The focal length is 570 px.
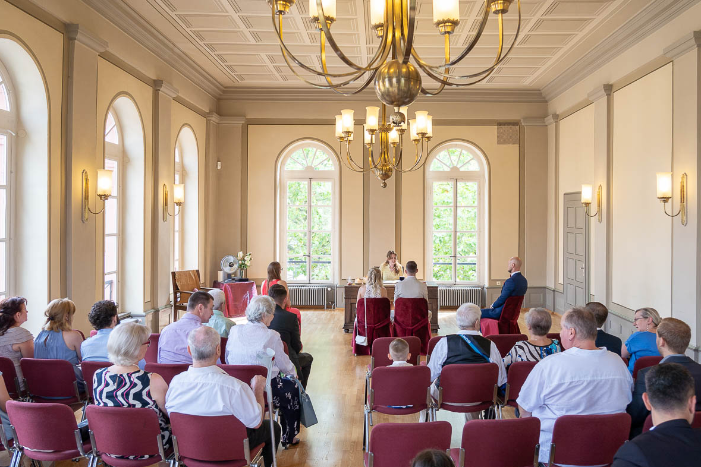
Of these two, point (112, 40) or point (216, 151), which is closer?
point (112, 40)

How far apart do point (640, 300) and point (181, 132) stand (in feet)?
25.0

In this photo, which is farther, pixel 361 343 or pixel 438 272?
pixel 438 272

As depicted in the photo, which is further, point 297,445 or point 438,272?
point 438,272

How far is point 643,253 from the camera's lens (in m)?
7.05

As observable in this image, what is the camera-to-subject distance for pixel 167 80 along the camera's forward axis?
348 inches

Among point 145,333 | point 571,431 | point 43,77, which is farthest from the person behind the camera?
point 43,77

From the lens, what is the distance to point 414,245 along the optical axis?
11385mm

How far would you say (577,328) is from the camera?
2955mm

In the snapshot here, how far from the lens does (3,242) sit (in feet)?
17.7

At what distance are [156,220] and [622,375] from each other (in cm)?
691

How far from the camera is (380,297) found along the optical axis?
282 inches

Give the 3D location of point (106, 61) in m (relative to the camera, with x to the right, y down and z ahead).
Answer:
(-2.83, -2.01, 6.79)

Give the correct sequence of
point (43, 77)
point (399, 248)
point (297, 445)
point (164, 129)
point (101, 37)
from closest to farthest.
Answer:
point (297, 445)
point (43, 77)
point (101, 37)
point (164, 129)
point (399, 248)

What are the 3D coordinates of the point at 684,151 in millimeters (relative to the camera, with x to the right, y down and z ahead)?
(3639, -890, 6035)

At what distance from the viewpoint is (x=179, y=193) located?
9.03 meters

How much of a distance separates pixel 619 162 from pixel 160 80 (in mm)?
6630

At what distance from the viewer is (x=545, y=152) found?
36.4 feet

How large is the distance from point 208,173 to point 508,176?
583 centimetres

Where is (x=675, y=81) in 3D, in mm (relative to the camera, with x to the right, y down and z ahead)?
(3662, -1713, 6217)

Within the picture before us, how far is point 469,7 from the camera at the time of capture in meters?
6.68

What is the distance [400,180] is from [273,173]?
8.30 feet

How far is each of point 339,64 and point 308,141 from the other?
2.31 metres
